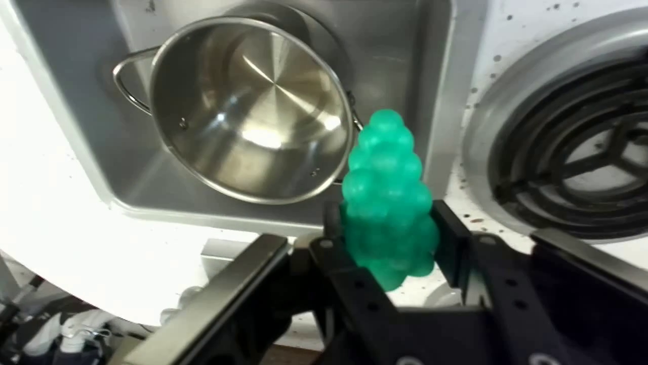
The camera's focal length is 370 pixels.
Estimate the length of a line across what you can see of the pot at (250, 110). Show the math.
Real size ≈ 13.2 cm
Edge pixels: (180, 161), (330, 34)
Apparent size = √((330 − 180)² + (161 − 34)²) = 197 px
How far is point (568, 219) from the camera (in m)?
0.209
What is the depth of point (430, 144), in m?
0.206
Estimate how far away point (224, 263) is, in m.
0.312
